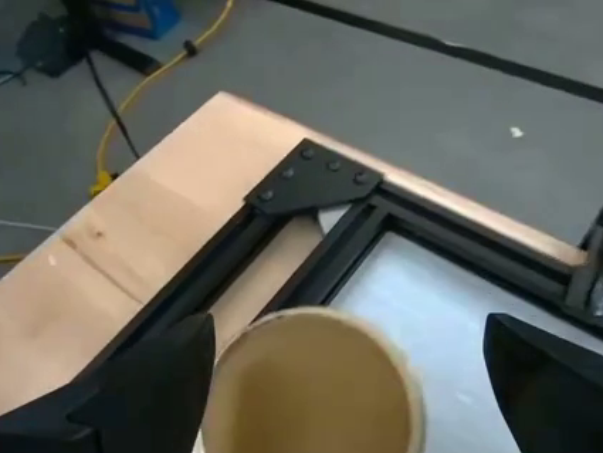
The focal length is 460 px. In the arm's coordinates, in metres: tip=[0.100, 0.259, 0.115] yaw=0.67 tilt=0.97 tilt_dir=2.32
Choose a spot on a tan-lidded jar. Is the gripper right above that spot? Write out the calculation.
Tan-lidded jar: pixel (307, 411)
Going straight down, the gripper lands at: (357, 357)
Gap right in the picture ≈ -0.014 m
Gap up in the picture ≈ -0.012 m
Picture right, in the arm's axes = (cos(yaw), sin(yaw)) = (cos(0.67), sin(0.67)) = (0.784, 0.621)
Picture up, in the arm's axes = (-sin(yaw), cos(yaw)) = (-0.621, 0.784)
Move = gap right × picture right + gap up × picture up = -0.014 × (0.784, 0.621) + (-0.012) × (-0.621, 0.784) = (-0.004, -0.018) m
Target = tip + move = (0.100, 0.259) + (-0.004, -0.018) = (0.096, 0.241) m
Length of the move = √((-0.004)² + (-0.018)²) = 0.018 m
Lined up (within 0.02 m)? 0.018 < 0.02, so yes
